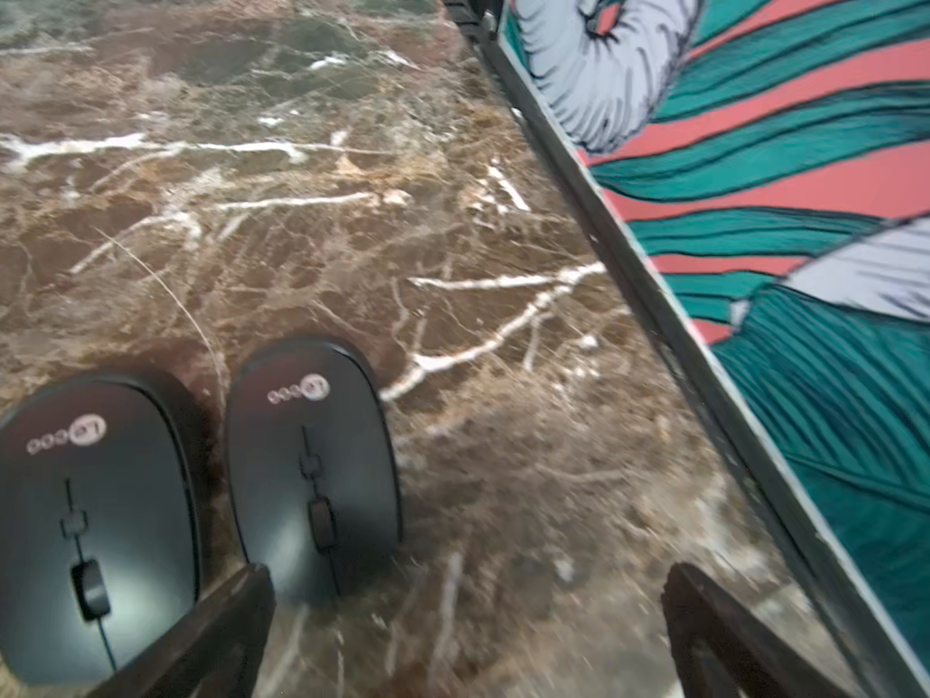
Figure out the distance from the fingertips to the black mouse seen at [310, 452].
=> 2.8 in.
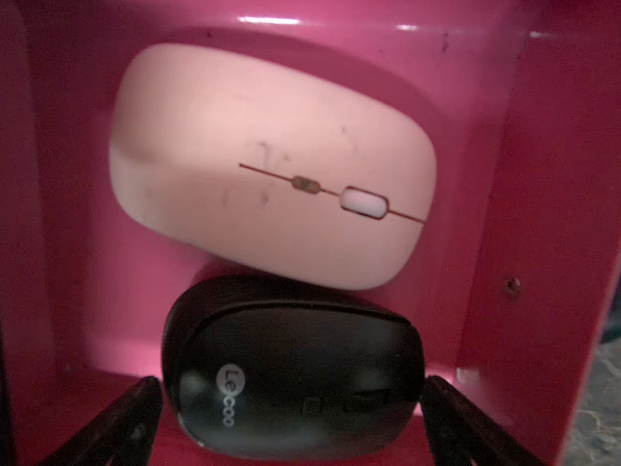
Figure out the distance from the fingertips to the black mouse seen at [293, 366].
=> 0.7 in.
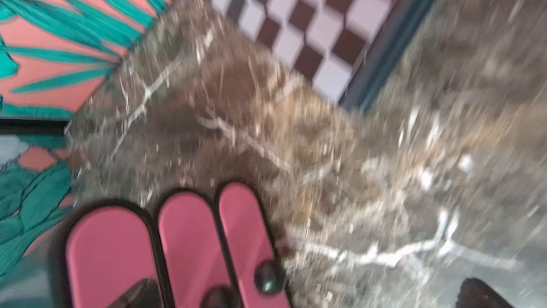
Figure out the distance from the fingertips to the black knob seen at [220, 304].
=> 5.9 in.
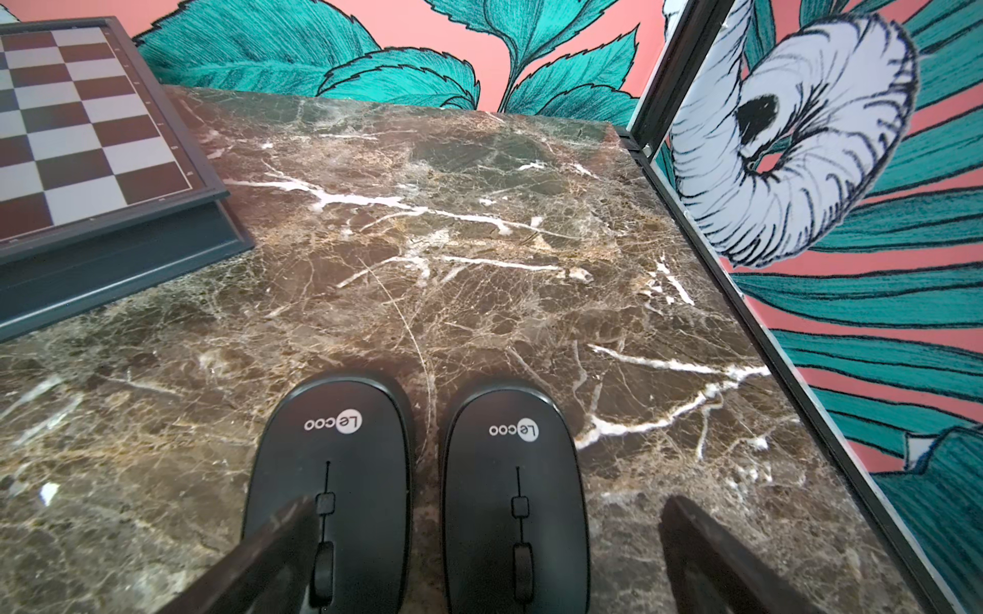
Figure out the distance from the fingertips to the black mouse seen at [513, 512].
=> 1.2 in.
